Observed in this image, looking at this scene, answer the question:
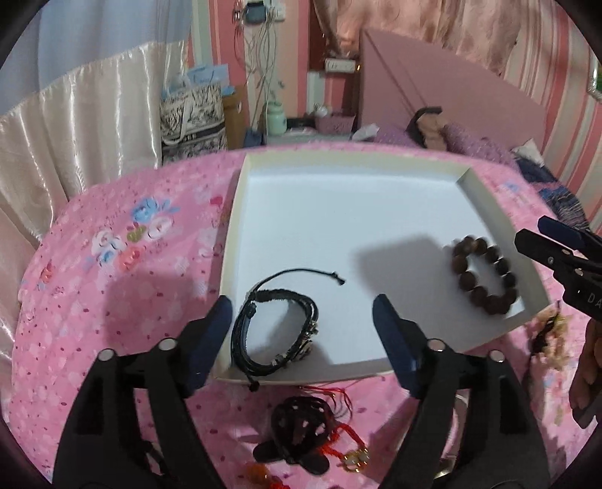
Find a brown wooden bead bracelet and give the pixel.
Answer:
[483,274]

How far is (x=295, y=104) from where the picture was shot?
1.001 meters

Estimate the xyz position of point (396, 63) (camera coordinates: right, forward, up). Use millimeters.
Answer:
(445, 779, 824)

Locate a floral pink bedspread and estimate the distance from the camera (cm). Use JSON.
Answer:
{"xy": [131, 263], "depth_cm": 18.6}

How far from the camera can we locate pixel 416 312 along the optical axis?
172mm

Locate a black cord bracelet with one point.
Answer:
(276, 327)

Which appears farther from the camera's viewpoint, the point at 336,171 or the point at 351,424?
the point at 336,171

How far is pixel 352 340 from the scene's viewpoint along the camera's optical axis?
0.521 feet

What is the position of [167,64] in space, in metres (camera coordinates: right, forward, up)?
(-0.582, 0.673, 0.773)

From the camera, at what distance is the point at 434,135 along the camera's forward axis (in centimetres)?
89.4

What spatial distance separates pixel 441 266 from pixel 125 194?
40.5 centimetres

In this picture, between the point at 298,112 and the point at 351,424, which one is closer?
the point at 351,424

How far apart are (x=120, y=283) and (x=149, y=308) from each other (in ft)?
0.149

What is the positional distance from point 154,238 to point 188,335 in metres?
0.177

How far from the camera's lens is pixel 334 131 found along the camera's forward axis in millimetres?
1027

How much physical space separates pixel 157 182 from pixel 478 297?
398 millimetres

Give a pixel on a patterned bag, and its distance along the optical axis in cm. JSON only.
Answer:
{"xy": [193, 116], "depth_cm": 58.9}

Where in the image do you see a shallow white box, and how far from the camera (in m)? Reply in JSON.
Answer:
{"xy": [331, 158], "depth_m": 0.271}

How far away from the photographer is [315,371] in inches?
5.66

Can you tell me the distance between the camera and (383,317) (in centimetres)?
9.2

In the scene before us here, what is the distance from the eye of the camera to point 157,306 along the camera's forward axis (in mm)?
166

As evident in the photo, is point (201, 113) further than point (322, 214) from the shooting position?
Yes
